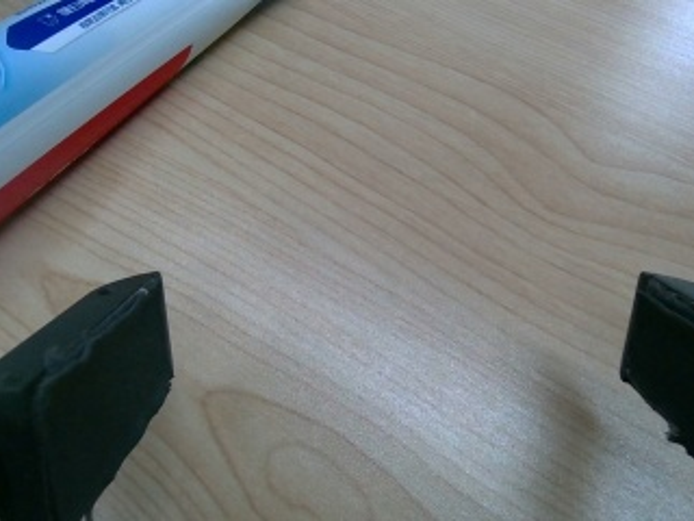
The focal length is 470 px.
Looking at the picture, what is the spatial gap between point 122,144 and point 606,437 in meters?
0.16

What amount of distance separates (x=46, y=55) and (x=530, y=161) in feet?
0.46

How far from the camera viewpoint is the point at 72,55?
0.13m

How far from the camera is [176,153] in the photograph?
0.15m

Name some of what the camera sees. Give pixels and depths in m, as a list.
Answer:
- toothpaste tube (33, 98): 0.123 m

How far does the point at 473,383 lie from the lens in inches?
4.36

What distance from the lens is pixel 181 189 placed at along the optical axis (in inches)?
5.55

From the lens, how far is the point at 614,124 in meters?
0.15

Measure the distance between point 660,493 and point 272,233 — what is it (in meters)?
0.11

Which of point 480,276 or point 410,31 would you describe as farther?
point 410,31

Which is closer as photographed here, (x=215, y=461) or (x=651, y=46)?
(x=215, y=461)

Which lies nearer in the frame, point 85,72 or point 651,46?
point 85,72

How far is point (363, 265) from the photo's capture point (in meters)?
0.13

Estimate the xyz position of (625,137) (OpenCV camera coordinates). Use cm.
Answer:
(8.9, -3.9, 14.8)

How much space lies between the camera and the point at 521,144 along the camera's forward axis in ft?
0.48

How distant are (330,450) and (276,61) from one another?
0.13 metres

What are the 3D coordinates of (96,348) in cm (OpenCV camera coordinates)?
(-3.5, 1.2, 6.6)

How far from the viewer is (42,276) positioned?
0.13 metres
